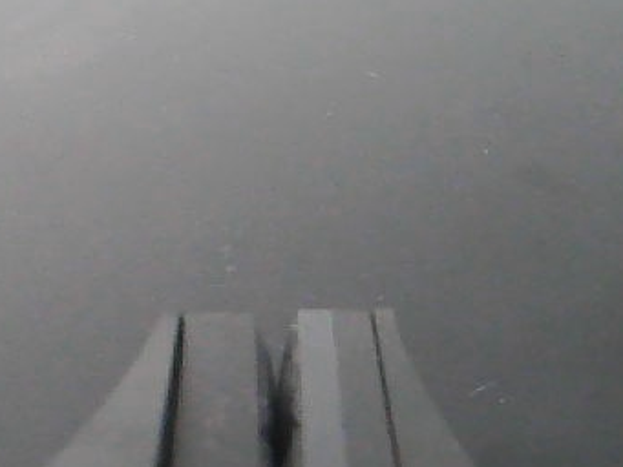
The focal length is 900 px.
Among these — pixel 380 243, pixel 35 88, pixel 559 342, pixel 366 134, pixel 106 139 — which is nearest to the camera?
pixel 559 342

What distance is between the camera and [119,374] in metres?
0.283

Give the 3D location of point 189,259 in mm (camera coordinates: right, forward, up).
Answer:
(-41, 305, -9)

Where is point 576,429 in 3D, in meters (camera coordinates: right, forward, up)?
(0.066, 0.234, -0.048)

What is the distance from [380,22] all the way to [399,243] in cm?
13.3

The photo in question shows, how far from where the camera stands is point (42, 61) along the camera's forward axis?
16.70 inches

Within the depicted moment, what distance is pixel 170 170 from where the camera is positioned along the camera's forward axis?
0.342 meters

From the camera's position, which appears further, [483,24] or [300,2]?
[300,2]

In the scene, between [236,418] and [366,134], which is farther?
[366,134]

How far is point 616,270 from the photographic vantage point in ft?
0.869

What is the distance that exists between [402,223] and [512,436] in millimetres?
83

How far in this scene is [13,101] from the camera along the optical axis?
1.322ft

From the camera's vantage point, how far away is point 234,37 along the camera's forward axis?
40.1 centimetres

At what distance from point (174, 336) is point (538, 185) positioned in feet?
0.684

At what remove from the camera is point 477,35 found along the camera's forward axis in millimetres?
361

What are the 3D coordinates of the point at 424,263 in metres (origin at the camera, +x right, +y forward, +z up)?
(0.035, 0.282, -0.009)

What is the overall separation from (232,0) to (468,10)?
11.7 centimetres

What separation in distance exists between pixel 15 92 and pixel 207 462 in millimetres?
354

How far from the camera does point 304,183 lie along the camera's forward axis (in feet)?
1.052

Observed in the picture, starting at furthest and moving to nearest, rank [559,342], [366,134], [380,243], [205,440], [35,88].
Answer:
[35,88] → [366,134] → [380,243] → [559,342] → [205,440]

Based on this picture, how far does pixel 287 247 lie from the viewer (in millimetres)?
300

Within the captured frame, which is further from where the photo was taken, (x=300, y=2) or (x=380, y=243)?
(x=300, y=2)

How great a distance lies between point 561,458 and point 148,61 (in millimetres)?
256
